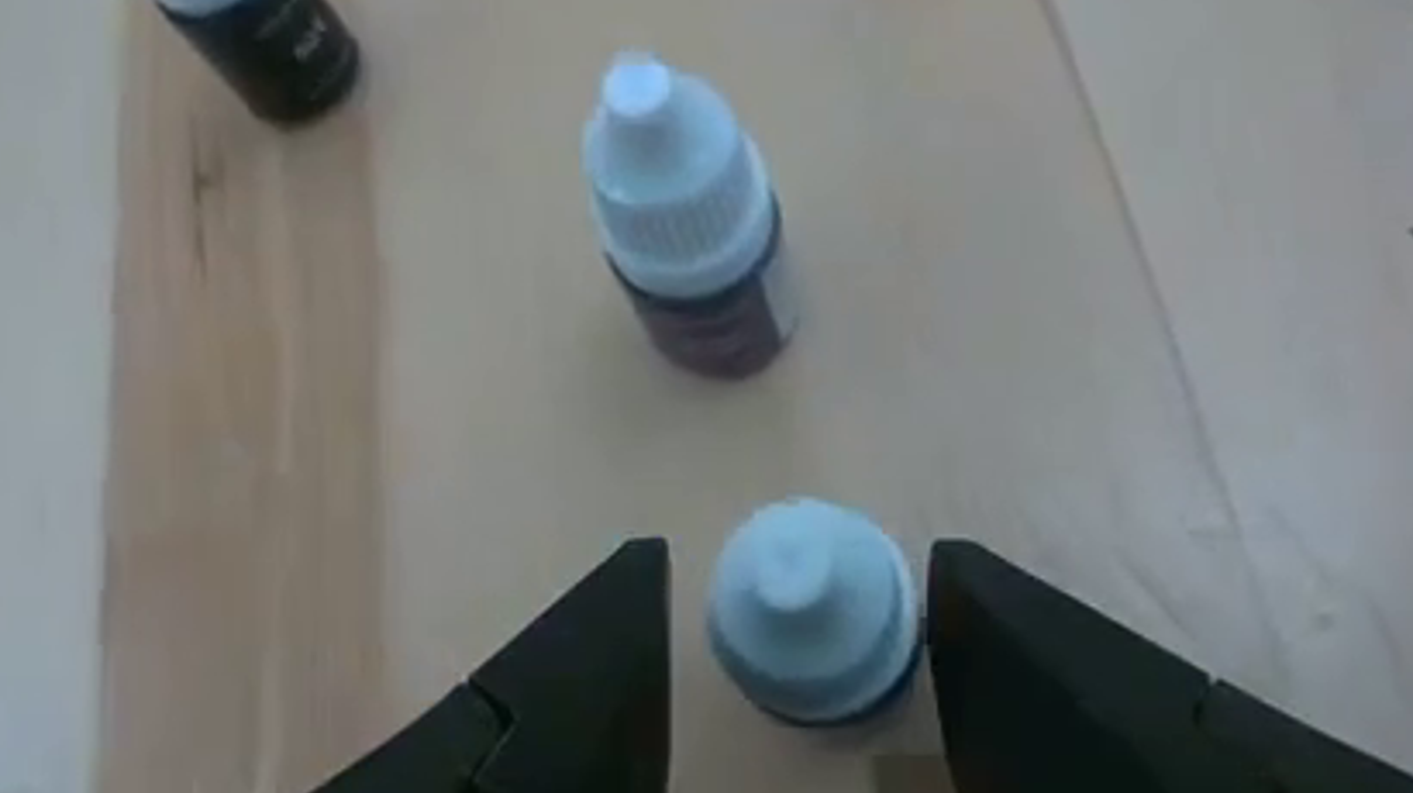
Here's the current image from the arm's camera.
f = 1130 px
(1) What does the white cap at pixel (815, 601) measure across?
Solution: About 1.9 centimeters
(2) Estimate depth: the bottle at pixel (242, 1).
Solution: About 13.9 centimeters
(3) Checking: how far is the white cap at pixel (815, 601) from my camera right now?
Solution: About 9.2 centimeters
